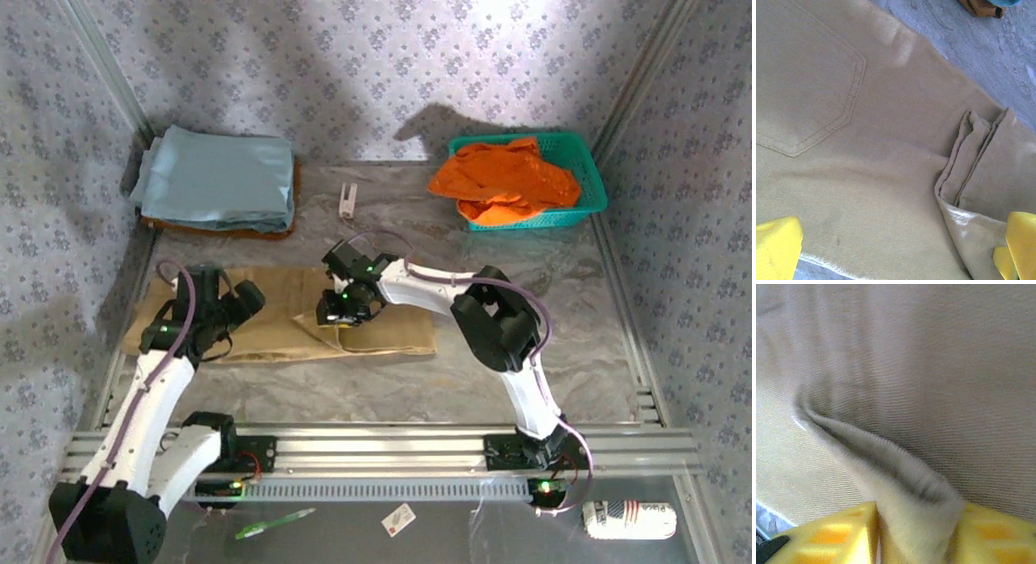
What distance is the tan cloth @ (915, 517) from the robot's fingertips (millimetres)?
15 millimeters

